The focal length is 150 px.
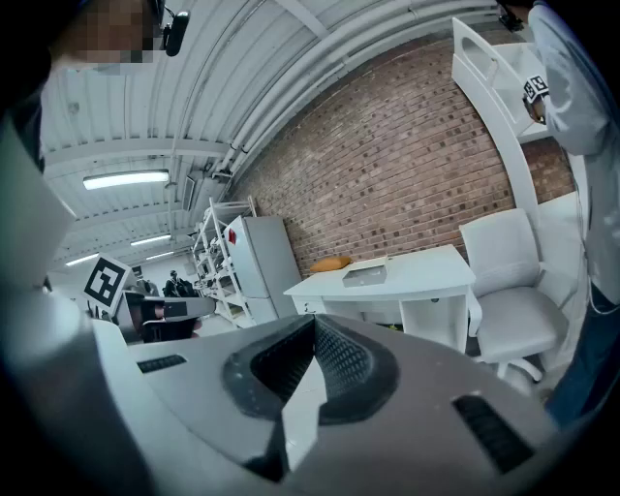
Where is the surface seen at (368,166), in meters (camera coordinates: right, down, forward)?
(0.470, -0.659, 1.085)

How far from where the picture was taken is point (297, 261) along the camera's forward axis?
6.017 ft

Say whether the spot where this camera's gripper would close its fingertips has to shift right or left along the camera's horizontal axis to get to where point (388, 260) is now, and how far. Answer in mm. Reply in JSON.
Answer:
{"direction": "right", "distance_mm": 611}

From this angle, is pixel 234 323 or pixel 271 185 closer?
pixel 271 185

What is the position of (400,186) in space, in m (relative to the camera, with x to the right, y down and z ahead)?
(0.678, -0.451, 0.978)

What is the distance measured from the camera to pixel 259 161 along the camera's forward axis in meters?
1.923

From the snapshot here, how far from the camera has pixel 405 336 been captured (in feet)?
0.222

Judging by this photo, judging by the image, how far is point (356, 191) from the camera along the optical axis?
1.205 metres

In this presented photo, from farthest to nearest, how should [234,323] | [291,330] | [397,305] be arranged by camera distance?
1. [234,323]
2. [397,305]
3. [291,330]

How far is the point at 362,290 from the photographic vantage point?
74.2cm

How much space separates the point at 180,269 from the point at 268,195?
5013mm

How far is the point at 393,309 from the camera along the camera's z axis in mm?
1104

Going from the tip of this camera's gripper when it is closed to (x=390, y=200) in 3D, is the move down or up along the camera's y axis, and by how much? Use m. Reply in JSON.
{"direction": "up", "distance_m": 0.411}

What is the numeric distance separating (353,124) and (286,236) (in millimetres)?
1367

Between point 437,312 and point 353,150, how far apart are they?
149.1 centimetres

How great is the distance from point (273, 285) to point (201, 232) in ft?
6.043

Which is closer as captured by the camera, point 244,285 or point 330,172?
point 330,172

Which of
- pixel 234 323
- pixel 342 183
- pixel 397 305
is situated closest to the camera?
pixel 397 305

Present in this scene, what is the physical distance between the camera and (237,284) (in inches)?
72.43

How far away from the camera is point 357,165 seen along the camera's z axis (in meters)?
1.136

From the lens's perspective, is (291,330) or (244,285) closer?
(291,330)

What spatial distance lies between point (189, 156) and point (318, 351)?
9.718 ft

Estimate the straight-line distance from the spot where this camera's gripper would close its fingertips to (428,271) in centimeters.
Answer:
78.1

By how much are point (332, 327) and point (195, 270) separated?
6.357 metres

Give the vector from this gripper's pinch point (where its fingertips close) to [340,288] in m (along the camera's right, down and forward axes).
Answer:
(0.184, 0.213, 0.773)

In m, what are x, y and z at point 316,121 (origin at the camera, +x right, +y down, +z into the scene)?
(0.045, -1.286, 1.254)

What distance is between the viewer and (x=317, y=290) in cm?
100.1
